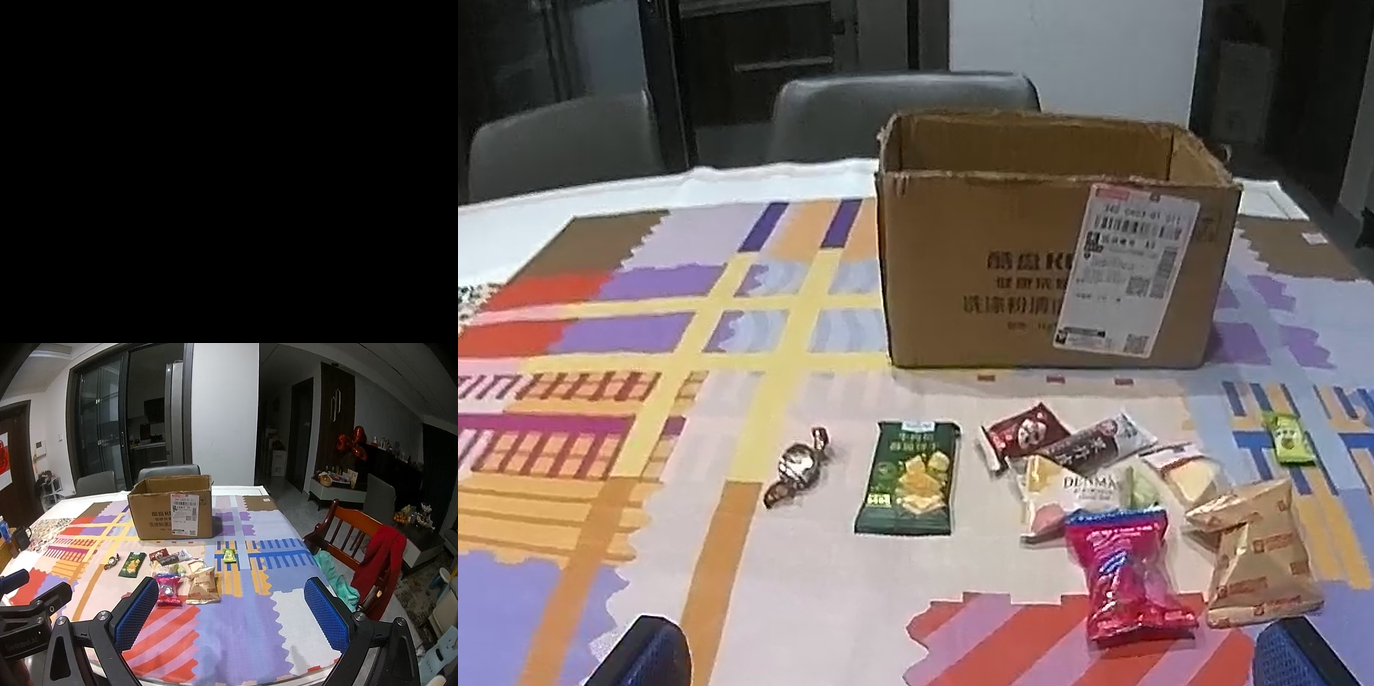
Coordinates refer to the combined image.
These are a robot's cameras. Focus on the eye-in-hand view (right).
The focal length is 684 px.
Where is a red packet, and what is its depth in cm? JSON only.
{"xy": [1130, 575], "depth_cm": 32.9}
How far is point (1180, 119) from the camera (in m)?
1.52
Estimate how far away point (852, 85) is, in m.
0.85
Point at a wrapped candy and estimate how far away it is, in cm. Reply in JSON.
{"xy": [799, 464], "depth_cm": 40.2}
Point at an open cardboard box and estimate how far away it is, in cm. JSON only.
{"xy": [1052, 269], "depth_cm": 44.2}
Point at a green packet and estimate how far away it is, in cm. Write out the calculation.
Position in the image: (908, 479)
Edge pixels: (867, 474), (953, 482)
Size in the image = √((953 − 867)² + (482 − 474)²) = 86 px
True size ≈ 5.1 cm
Depth = focal length × true size / size in the image = 684 × 5.1 / 86 = 40.6 cm
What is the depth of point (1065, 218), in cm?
41.6
